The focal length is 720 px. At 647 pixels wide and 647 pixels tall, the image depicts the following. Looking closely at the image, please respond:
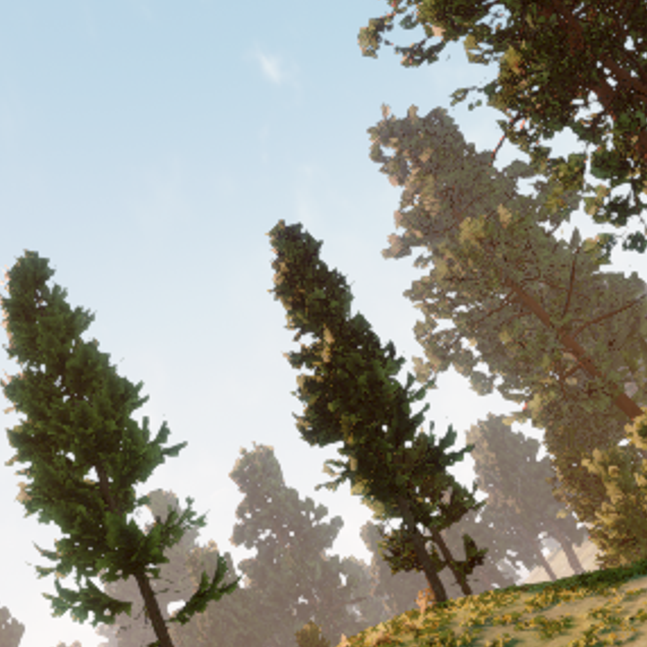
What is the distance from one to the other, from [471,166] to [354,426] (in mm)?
55516

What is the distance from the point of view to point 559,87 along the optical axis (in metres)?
30.9

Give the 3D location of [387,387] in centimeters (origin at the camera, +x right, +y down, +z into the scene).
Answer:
(218, 239, 2571)

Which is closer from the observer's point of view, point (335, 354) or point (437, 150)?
point (335, 354)

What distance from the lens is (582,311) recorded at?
73.3 meters

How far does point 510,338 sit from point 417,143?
27.0 m

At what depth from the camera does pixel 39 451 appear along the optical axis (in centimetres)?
2122

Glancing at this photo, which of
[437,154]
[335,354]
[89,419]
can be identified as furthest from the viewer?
[437,154]

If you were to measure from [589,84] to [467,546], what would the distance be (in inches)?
841

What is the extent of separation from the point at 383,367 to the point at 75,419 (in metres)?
11.5

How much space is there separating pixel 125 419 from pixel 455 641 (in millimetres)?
11077

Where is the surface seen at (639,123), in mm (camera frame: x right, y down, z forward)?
(11659, -7327, 28485)

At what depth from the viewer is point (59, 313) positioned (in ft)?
74.8

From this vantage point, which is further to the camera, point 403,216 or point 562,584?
point 403,216

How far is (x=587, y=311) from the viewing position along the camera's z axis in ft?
241

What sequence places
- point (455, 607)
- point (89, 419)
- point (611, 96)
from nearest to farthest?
point (455, 607), point (89, 419), point (611, 96)

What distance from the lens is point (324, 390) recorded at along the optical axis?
26193 mm

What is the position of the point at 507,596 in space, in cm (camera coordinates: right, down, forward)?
(496, 752, 1959)

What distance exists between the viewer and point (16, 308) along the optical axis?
23.7 m

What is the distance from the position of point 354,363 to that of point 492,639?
11.5m

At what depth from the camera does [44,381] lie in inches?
862

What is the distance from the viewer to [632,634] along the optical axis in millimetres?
14047

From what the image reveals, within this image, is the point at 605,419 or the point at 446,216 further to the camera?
the point at 446,216
